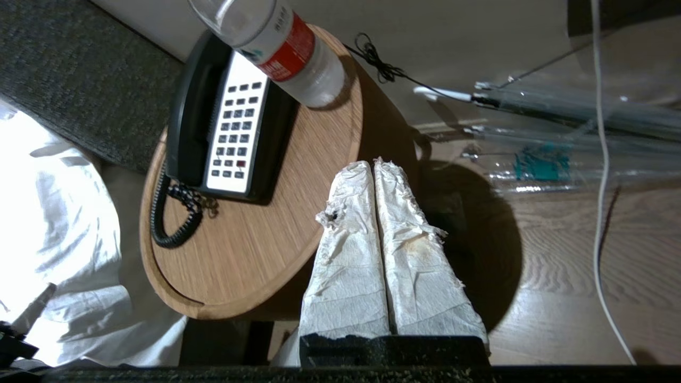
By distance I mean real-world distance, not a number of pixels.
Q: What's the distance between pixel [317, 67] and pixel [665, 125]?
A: 61.5 centimetres.
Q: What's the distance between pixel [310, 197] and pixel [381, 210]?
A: 26.8 centimetres.
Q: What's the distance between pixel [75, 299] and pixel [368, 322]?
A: 75.4 centimetres.
